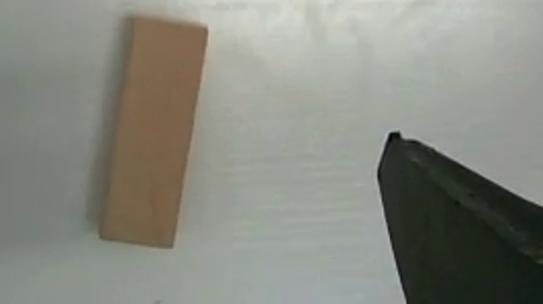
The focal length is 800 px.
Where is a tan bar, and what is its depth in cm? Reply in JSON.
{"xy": [164, 56], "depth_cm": 32.2}
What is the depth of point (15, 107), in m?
0.325
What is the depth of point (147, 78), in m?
0.322
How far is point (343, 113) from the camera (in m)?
0.339
